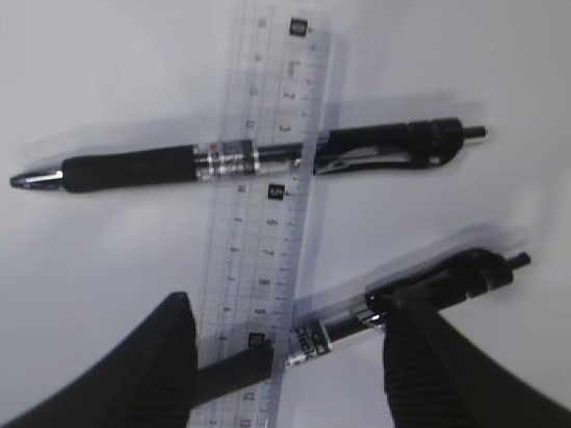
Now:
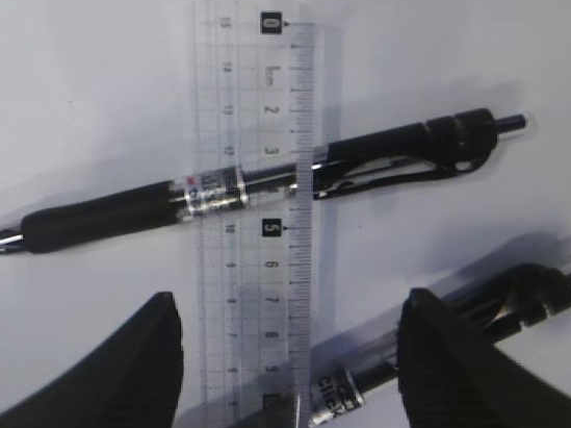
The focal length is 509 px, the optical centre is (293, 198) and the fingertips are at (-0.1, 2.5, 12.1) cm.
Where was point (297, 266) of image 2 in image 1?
[293, 226]
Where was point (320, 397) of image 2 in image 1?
[297, 341]
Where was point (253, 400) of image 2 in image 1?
[240, 337]
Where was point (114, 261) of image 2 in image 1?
[136, 210]
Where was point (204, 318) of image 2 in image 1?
[208, 261]
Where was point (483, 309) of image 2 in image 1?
[438, 280]
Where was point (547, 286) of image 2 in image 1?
[490, 268]
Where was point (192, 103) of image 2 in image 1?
[225, 83]
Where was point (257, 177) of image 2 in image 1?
[269, 149]
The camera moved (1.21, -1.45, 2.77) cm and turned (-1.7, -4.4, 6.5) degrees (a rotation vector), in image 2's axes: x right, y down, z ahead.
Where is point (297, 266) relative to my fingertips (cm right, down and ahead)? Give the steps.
In image 1: (293, 226)
Lens distortion: small
Corrected for the turn = (293, 226) rotated by (1.7, 4.4, -6.5) degrees = (334, 209)
Shift in y = 209 - 266 = -57 px
Pixels from centre = 209 - 198 = 11 px
Depth = (focal length × move down - pixels from centre × move ahead) / shift = (509 × (-1.45) - 11 × 2.77) / (-57) = (-738.05 - 30.47) / (-57) = -768.52 / (-57) = 13.5 cm
Right of the camera = (x - centre x) × depth / focal length = (297 - 293) × 13.5 / 509 = 0.1 cm
Down from the camera = (y - centre y) × depth / focal length = (266 - 198) × 13.5 / 509 = 1.8 cm
From the fingertips = (right, down, depth) - fingertips = (0.1, 1.8, 13.5) - (-0.1, 2.5, 12.1) = (0.2, -0.7, 1.4) cm
Between the fingers? no
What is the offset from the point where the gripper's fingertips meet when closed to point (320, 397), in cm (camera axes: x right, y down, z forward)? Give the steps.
In image 1: (297, 341)
Lens distortion: small
Corrected for the turn = (297, 341) rotated by (1.7, 4.4, -6.5) degrees = (351, 322)
Shift in y = 322 - 397 = -75 px
Pixels from centre = 322 - 198 = 124 px
Depth = (focal length × move down - pixels from centre × move ahead) / shift = (509 × (-1.45) - 124 × 2.77) / (-75) = (-738.05 - 343.48) / (-75) = -1081.53 / (-75) = 14.4 cm
Right of the camera = (x - centre x) × depth / focal length = (320 - 293) × 14.4 / 509 = 0.8 cm
Down from the camera = (y - centre y) × depth / focal length = (397 - 198) × 14.4 / 509 = 5.6 cm
From the fingertips = (right, down, depth) - fingertips = (0.8, 5.6, 14.4) - (-0.1, 2.5, 12.1) = (0.9, 3.1, 2.3) cm
Between the fingers? no
